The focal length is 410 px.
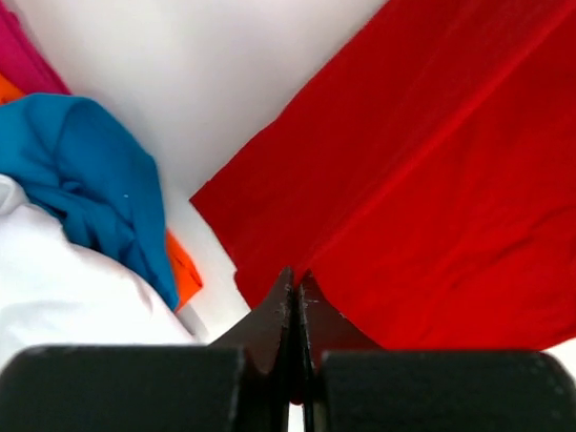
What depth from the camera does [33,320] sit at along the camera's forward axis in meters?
0.279

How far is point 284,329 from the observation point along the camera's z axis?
0.090 metres

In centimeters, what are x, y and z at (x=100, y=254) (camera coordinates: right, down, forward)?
(-11.6, 2.4, 25.7)

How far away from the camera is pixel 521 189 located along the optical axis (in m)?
0.268

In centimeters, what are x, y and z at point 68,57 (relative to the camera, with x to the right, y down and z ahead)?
(-16.2, -11.7, 30.9)

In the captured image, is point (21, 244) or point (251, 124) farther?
point (251, 124)

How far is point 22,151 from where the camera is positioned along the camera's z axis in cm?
26.4

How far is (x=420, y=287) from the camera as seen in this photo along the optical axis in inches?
11.58

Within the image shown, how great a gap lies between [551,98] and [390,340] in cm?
19.9

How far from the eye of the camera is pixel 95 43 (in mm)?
304

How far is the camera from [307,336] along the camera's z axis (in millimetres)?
84

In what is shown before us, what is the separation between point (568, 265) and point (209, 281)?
26.4 centimetres

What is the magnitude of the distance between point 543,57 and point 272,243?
0.211m

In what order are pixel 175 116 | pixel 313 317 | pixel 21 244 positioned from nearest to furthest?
pixel 313 317
pixel 21 244
pixel 175 116

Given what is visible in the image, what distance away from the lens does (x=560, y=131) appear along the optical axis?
0.254 metres

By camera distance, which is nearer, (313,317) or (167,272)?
(313,317)

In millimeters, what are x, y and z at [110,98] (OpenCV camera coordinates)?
(-133, -88, 312)

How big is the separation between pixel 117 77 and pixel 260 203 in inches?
5.54

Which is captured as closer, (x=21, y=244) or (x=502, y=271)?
(x=21, y=244)

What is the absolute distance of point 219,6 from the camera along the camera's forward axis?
0.288 m

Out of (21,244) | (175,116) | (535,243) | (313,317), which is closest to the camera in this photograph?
(313,317)

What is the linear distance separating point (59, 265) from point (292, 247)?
0.152 meters

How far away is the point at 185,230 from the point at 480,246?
22.1cm
